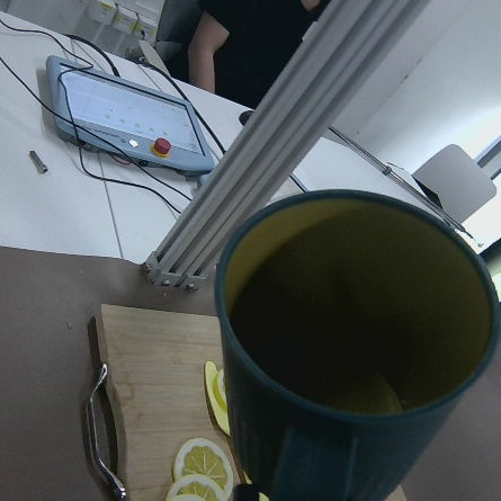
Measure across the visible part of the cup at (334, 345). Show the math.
Real size ~ 7.0 cm
Edge pixels: (222, 345), (494, 345)
Size in pixels = 494 - 222 = 272 px
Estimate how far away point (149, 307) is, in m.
0.556
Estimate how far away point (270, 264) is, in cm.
17.8
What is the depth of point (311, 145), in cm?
49.9
